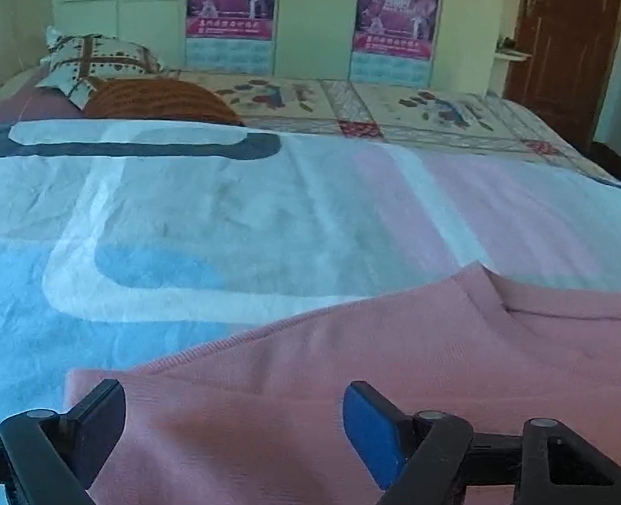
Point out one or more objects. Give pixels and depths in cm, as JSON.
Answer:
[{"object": "pink knit sweater", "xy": [476, 376], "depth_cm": 21.6}, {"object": "patterned pillow", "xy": [92, 64], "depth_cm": 129.2}, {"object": "orange cushion", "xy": [161, 101], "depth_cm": 115.4}]

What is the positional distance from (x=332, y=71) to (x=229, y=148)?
205.6 cm

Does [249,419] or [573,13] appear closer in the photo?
[249,419]

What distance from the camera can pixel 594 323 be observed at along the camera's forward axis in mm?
264

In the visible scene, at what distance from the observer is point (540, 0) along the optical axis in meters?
2.635

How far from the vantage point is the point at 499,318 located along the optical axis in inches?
9.79

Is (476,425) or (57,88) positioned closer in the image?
(476,425)

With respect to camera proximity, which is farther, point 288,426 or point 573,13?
point 573,13

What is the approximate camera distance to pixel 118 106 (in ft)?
3.628

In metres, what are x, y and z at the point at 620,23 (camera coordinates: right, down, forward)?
(2.147, -1.522, 2.754)

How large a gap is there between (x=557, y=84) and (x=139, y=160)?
330.5 cm

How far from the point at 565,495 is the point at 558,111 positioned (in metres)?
3.556

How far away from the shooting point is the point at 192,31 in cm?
209.1

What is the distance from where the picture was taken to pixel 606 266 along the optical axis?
32.1 cm

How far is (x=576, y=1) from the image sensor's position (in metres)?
2.654

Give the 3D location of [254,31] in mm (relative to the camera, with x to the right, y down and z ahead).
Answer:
(-225, -985, 2134)

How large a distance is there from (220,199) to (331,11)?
82.75 inches

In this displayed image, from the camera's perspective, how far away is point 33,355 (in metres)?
0.191
